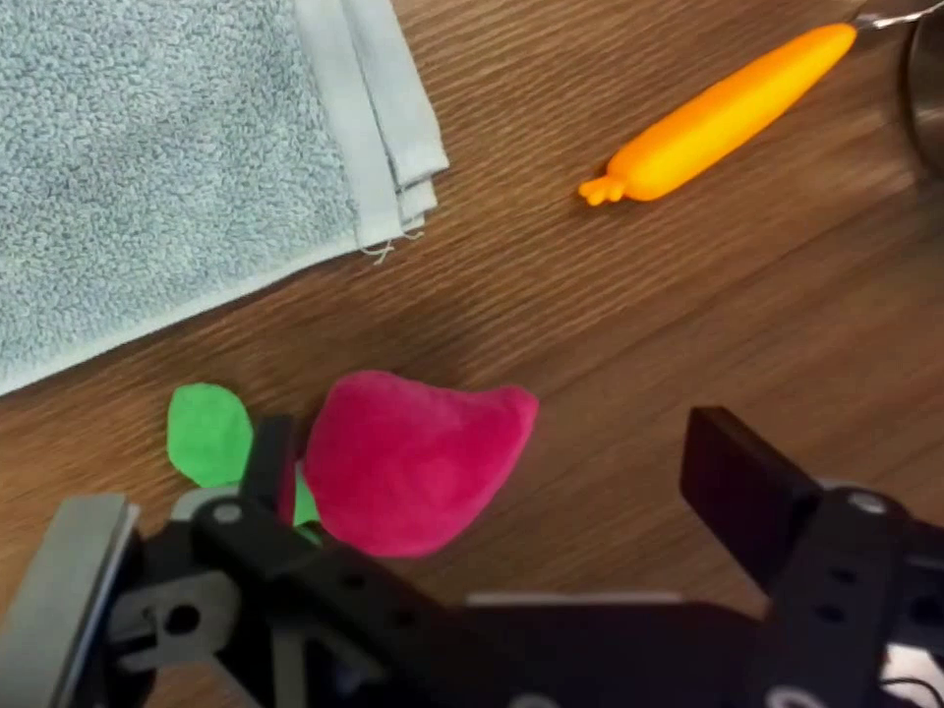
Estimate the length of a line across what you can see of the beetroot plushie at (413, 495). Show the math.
Actual size ≈ 4.7 cm
Edges: (407, 556), (426, 386)
Size in pixels = √((426 - 407)² + (556 - 386)²) = 171 px
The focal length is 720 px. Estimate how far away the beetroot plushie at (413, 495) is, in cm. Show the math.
Depth = focal length · actual size / size in pixels = 720 · 4.7 / 171 = 19.8 cm
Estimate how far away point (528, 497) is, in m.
0.26
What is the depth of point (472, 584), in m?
0.27
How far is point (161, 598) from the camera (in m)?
0.11
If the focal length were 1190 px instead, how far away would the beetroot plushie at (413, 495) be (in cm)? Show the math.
Depth = focal length · actual size / size in pixels = 1190 · 4.7 / 171 = 32.7 cm
